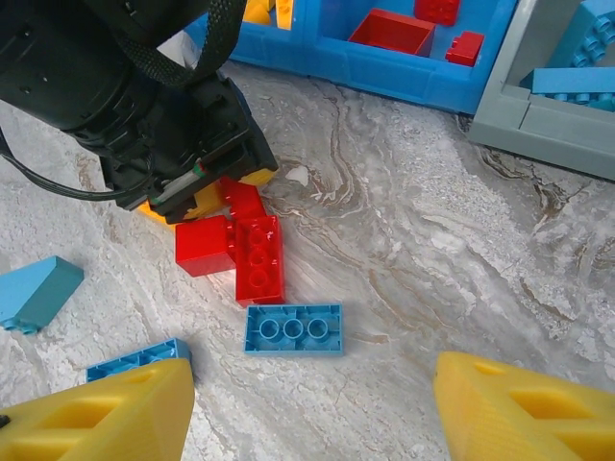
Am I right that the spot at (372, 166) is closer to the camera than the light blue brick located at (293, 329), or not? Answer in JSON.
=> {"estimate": false}
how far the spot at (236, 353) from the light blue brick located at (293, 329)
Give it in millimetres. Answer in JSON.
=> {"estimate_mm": 48}
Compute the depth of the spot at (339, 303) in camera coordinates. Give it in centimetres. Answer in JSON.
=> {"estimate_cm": 26.9}
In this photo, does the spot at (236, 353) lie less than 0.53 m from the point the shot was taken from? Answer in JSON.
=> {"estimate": true}
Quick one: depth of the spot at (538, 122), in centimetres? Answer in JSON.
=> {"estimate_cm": 25.5}
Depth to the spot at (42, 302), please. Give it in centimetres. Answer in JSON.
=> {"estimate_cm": 27.9}
